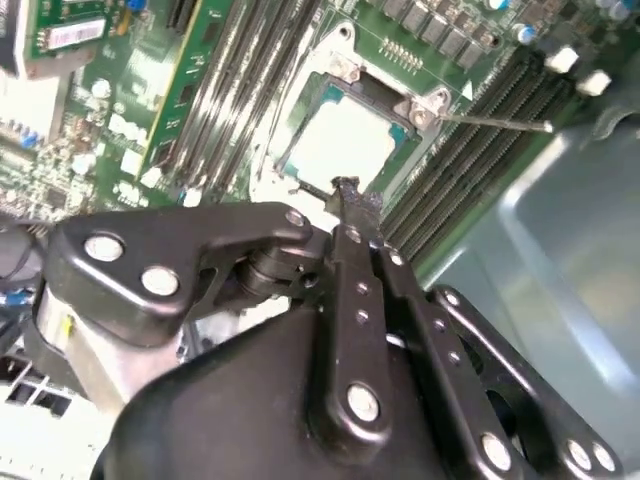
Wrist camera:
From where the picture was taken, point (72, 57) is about 15.1 centimetres away.
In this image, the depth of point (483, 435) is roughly 6.7 centimetres.
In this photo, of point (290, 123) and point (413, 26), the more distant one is point (290, 123).
